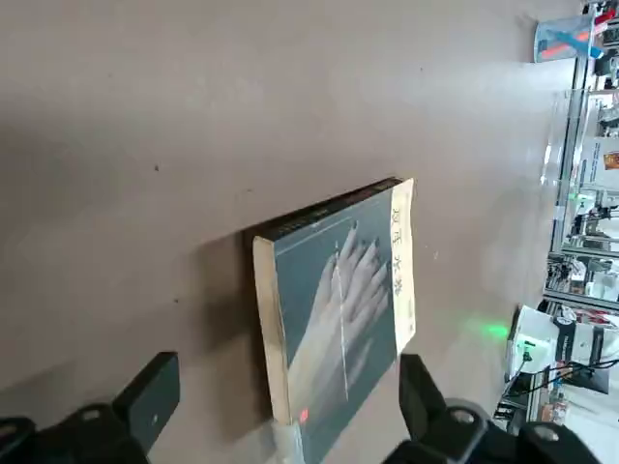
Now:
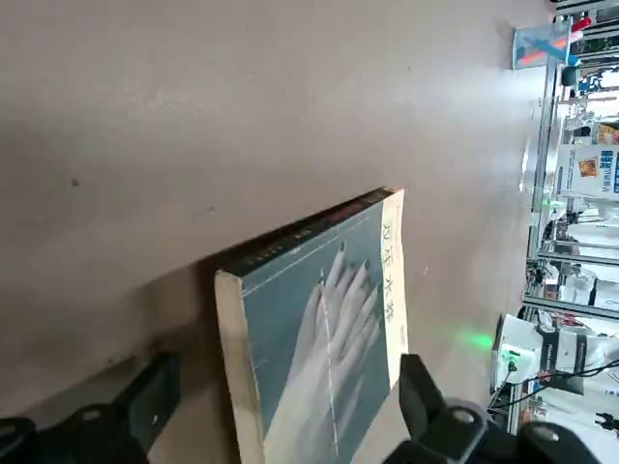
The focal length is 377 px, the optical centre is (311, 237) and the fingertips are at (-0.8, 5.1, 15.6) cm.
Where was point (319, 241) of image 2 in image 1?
[335, 218]
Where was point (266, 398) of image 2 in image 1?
[290, 337]
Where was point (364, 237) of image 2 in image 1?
[374, 218]
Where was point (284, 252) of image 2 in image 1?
[307, 225]
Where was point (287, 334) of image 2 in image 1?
[307, 291]
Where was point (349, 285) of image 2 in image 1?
[360, 258]
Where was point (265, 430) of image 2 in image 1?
[289, 362]
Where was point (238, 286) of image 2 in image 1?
[271, 248]
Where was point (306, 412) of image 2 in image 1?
[321, 358]
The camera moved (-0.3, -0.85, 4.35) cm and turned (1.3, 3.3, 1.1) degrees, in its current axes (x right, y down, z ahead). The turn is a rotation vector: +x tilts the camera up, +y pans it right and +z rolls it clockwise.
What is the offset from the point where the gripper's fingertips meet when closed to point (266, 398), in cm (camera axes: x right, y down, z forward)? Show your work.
Same point in image 1: (290, 337)
Lens distortion: small
With the camera's turn undone = (290, 337) rotated by (-1.3, -3.3, -1.1) degrees = (270, 347)
Parallax in y = 347 − 398 = -51 px
Pixels from centre = 347 − 237 = 110 px
Depth = (focal length × move down − pixels from centre × move ahead) / parallax = (377 × (-0.85) − 110 × 4.35) / (-51) = (-320.45 − 478.5) / (-51) = -798.95 / (-51) = 15.7 cm
Right of the camera = (x − centre x) × depth / focal length = (266 − 311) × 15.7 / 377 = -1.9 cm
Down from the camera = (y − centre y) × depth / focal length = (398 − 237) × 15.7 / 377 = 6.7 cm
From the fingertips = (right, down, depth) − fingertips = (-1.9, 6.7, 15.7) − (-0.8, 5.1, 15.6) = (-1.1, 1.6, 0.1) cm
If I closed now, would that point be between the fingertips? maybe
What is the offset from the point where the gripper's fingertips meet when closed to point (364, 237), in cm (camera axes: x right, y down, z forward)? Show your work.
Same point in image 1: (374, 218)
Lens distortion: small
With the camera's turn undone = (374, 218) rotated by (-1.3, -3.3, -1.1) degrees = (352, 226)
Parallax in x = 352 − 364 = -12 px
Pixels from centre = 352 − 311 = 41 px
Depth = (focal length × move right − pixels from centre × move ahead) / parallax = (377 × (-0.3) − 41 × 4.35) / (-12) = (-113.1 − 178.35) / (-12) = -291.45 / (-12) = 24.3 cm
Right of the camera = (x − centre x) × depth / focal length = (364 − 311) × 24.3 / 377 = 3.4 cm
Down from the camera = (y − centre y) × depth / focal length = (237 − 237) × 24.3 / 377 = 0.0 cm
From the fingertips = (right, down, depth) − fingertips = (3.4, 0.0, 24.3) − (-0.8, 5.1, 15.6) = (4.2, -5.1, 8.7) cm
If I closed now, would that point be between the fingertips? no
